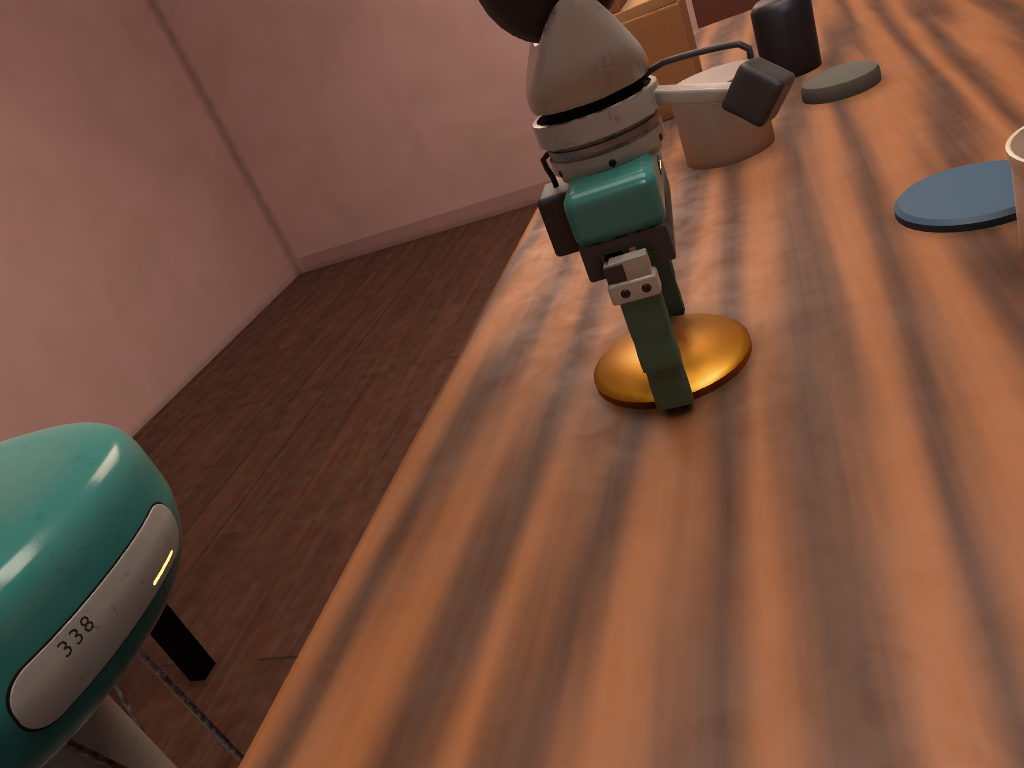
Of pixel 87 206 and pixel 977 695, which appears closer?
pixel 977 695

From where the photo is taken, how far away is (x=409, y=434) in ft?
7.291

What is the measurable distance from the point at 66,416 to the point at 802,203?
288.1 centimetres

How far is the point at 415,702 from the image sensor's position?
329 mm

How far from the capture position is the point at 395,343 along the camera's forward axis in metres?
2.861

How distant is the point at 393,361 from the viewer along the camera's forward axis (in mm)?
2723

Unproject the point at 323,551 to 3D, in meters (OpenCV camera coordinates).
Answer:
(-0.461, 0.410, 1.879)

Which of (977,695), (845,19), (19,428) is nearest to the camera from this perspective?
(977,695)

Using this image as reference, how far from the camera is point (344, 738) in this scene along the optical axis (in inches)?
12.86

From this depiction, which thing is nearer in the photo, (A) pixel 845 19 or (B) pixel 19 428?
(A) pixel 845 19

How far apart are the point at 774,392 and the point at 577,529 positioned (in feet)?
0.443

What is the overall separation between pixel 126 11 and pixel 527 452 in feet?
12.653

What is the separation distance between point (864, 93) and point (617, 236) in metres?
0.555

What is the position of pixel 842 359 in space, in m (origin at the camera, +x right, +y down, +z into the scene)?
(0.182, -0.013, 0.423)

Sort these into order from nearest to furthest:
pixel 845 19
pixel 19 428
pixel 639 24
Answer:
1. pixel 639 24
2. pixel 845 19
3. pixel 19 428

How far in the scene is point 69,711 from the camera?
495 mm

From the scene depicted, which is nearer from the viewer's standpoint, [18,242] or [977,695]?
[977,695]

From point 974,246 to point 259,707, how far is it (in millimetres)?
1480

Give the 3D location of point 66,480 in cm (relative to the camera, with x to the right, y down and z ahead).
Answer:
(-31.9, 6.9, 54.9)

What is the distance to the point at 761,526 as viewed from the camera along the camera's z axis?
0.341 meters

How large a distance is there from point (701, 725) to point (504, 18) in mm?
322

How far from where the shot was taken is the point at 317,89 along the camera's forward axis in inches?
143.99

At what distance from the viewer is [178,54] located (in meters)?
3.702
